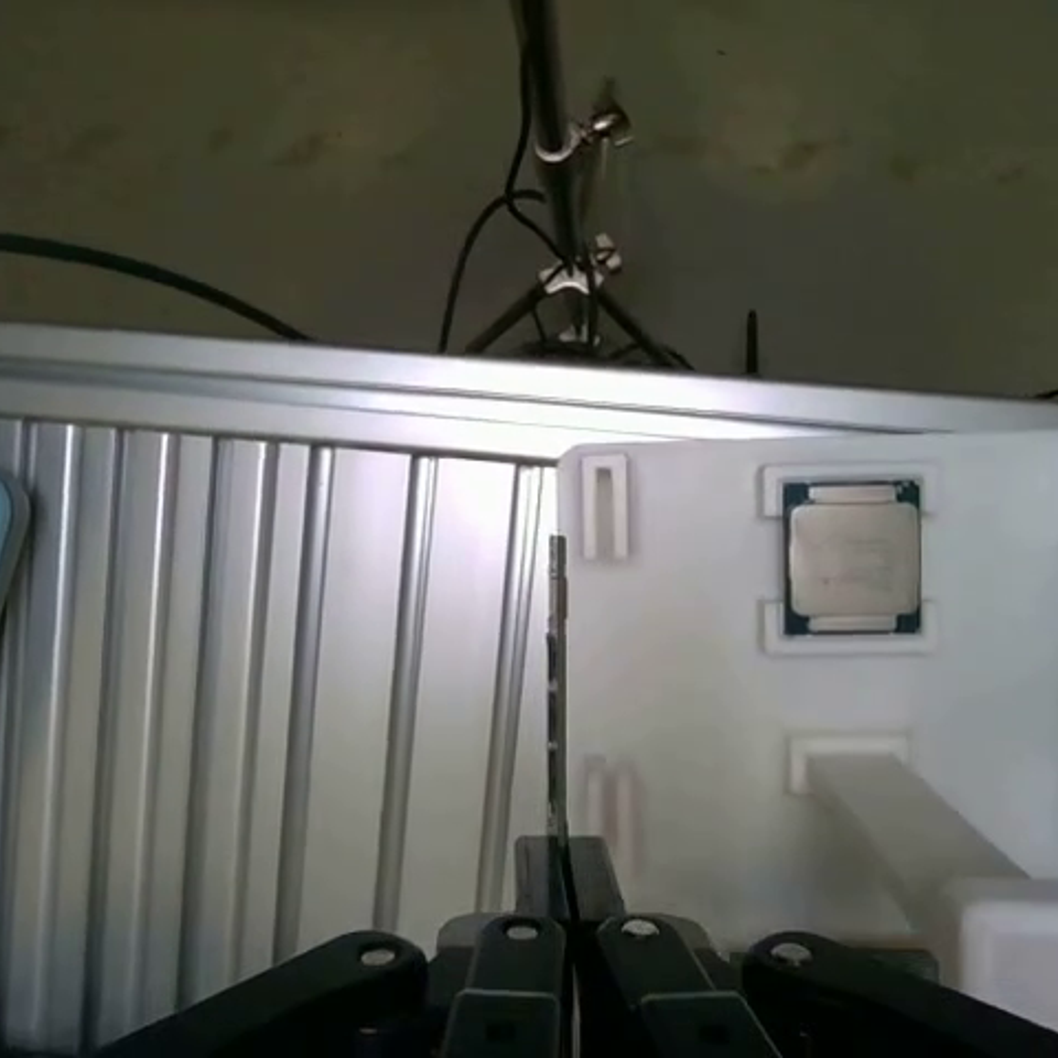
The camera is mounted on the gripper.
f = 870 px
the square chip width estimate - 43 millimetres
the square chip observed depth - 292 millimetres
